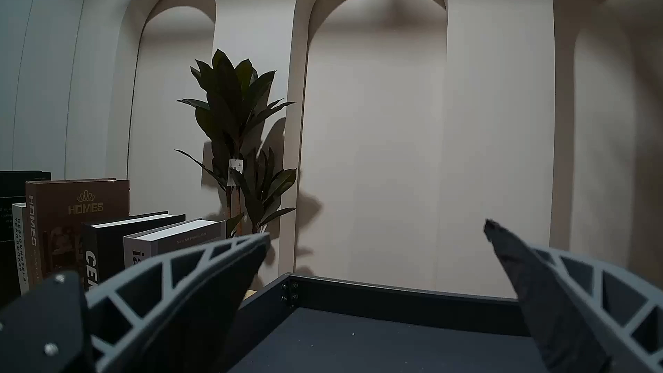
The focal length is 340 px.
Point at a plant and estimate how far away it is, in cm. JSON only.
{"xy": [263, 184], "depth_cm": 164.8}
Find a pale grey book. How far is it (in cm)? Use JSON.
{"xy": [147, 244], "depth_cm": 36.9}
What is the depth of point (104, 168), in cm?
195.6
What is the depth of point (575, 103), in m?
1.628
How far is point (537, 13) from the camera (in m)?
1.500
